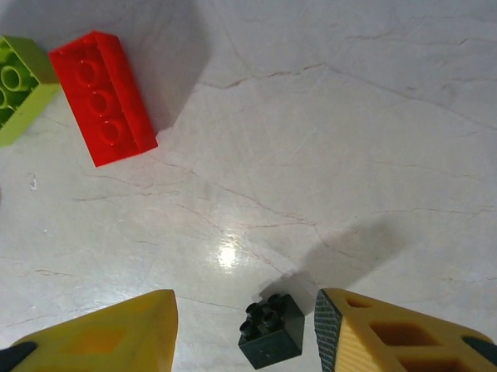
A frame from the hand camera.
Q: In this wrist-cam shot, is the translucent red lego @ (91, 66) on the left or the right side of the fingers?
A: left
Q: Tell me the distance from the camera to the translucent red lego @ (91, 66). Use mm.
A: ~166 millimeters
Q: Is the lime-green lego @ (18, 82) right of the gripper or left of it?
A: left
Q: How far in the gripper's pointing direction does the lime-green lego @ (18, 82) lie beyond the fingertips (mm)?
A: ~122 millimeters
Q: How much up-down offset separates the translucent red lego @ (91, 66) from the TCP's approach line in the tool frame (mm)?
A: 53 millimeters up
